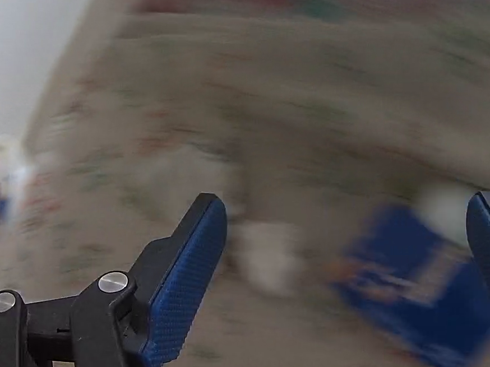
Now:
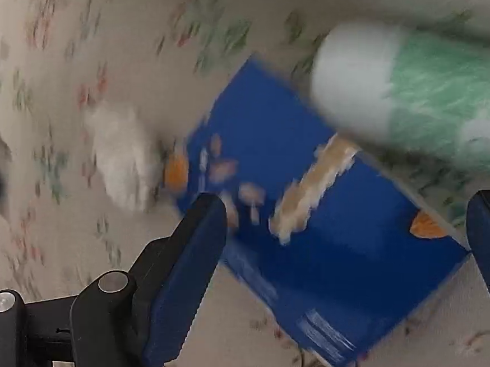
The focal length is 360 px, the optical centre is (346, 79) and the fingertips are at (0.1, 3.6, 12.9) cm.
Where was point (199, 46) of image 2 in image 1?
[342, 192]
